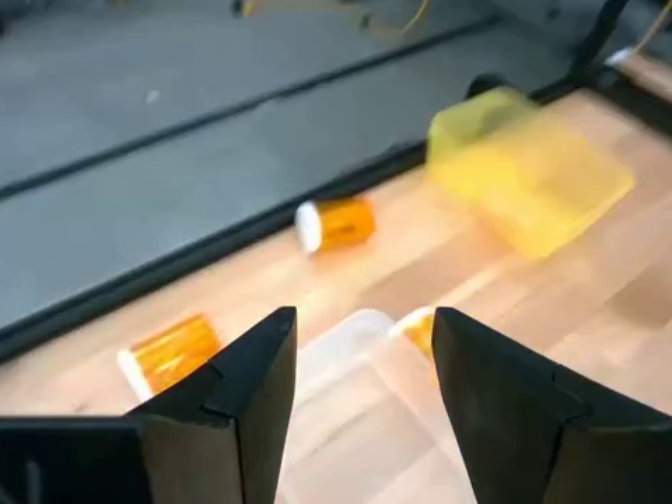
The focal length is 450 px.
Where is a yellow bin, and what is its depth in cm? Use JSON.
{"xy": [539, 182], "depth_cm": 54.6}
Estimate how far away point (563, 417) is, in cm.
6.0
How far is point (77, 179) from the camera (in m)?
1.576
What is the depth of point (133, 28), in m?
2.275
